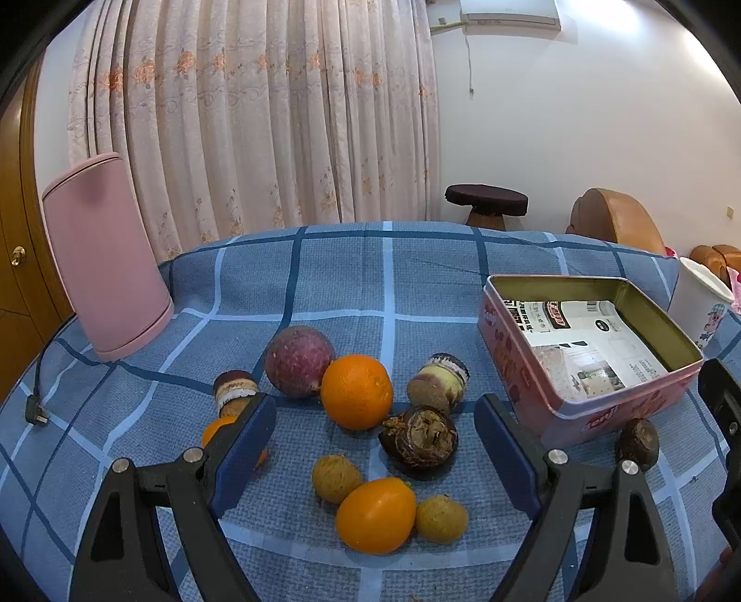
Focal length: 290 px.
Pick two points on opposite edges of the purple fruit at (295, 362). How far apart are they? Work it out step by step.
Physical size: about 4.9 cm
Edge pixels: (281, 392), (313, 327)
Size in pixels = sqrt((313 - 281)^2 + (392 - 327)^2) = 72 px
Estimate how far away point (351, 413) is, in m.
0.153
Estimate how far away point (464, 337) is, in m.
0.243
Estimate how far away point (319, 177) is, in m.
1.188
